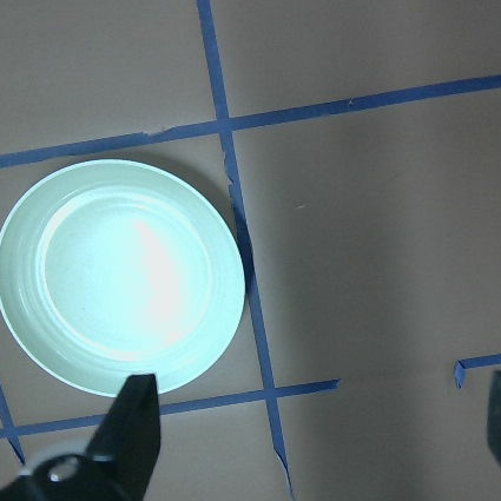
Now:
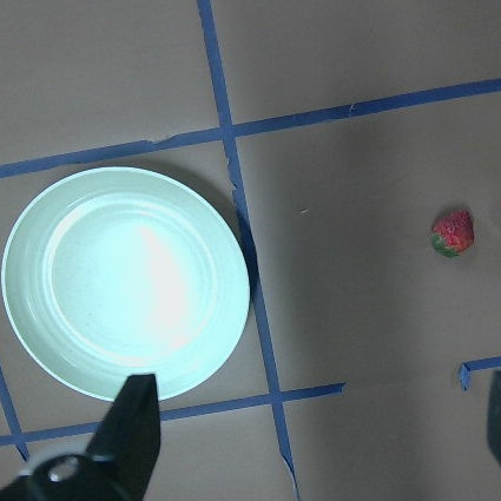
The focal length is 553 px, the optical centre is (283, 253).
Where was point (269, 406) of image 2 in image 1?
[263, 401]
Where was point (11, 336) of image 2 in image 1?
[3, 329]
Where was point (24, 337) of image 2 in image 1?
[16, 331]
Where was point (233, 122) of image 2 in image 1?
[230, 115]
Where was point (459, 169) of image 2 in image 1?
[457, 166]
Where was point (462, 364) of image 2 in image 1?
[457, 362]
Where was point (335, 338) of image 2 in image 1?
[330, 335]
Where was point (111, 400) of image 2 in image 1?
[105, 396]
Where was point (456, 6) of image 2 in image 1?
[457, 1]
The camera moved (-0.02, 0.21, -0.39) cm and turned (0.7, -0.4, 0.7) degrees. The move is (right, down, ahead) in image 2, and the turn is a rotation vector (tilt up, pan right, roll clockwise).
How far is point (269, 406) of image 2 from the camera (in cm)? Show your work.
Same point in image 1: (263, 401)
Lens distortion: small
Without the rotation = (263, 401) rotated by (-0.7, 0.4, -0.7) degrees = (269, 408)
Shift in y = 408 − 406 = 2 px, too small to triangulate
Depth ≈ 49.8 cm
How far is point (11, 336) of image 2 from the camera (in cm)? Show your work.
Same point in image 1: (3, 329)
Lens distortion: small
Without the rotation = (3, 329) rotated by (-0.7, 0.4, -0.7) degrees = (8, 339)
Shift in x = 8 − 11 = -3 px, too small to triangulate
Depth ≈ 47.6 cm
